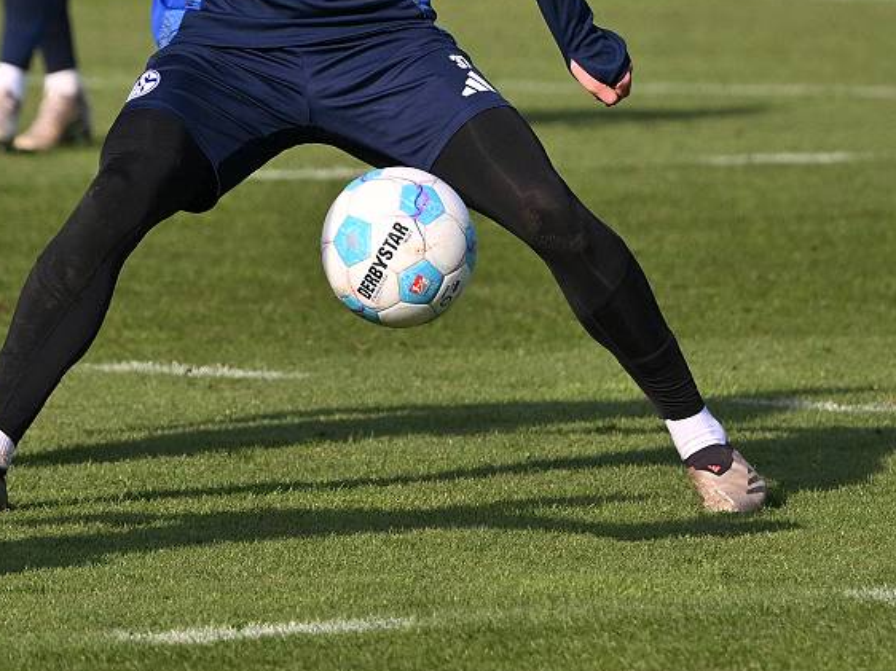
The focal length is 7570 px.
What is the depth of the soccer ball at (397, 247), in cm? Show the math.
Opposite edges: (397, 167), (397, 328)
True span ≈ 29.6 cm
Apparent span = 328 − 167 = 161 px
Distance from the camera = focal length × true span / apparent span = 7570 × 29.6 / 161 = 1391.8 cm
